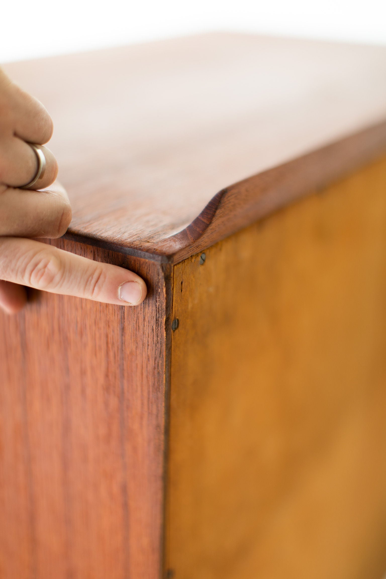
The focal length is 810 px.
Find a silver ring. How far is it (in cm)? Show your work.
Location: (39, 165)
Opposite edges: (29, 188), (40, 145)
Size in pixels = √((40 − 29)² + (188 − 145)²) = 44 px
True size ≈ 1.9 cm
Depth = focal length × true size / size in pixels = 810 × 1.9 / 44 = 35.0 cm
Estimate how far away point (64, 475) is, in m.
0.446
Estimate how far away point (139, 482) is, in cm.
40.7
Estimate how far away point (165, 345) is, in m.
0.369
